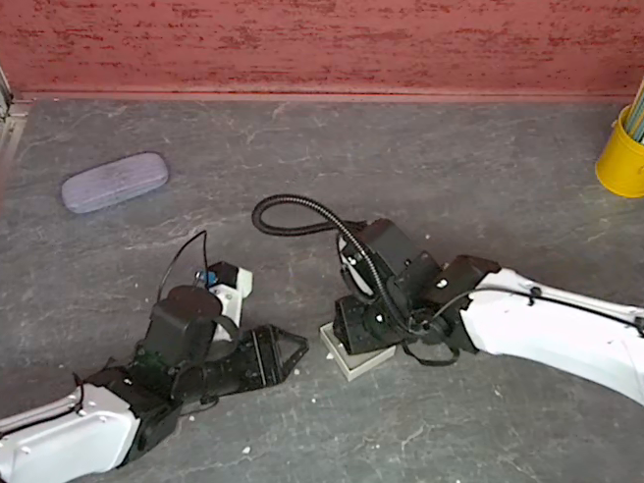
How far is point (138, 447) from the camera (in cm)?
65.0
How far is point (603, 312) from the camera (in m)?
0.545
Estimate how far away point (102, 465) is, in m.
0.609
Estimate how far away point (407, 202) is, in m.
1.103
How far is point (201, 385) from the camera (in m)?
0.738
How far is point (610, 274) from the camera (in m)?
1.024
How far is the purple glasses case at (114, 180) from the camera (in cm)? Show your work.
True size ~ 17.1 cm
Opposite edges: (59, 198), (168, 162)
Size in pixels = sqrt((168 - 59)**2 + (198 - 162)**2) = 115 px
Focal length ~ 710 px
Distance = focal length * true size / size in pixels = 710 * 17.1 / 115 = 105.6 cm
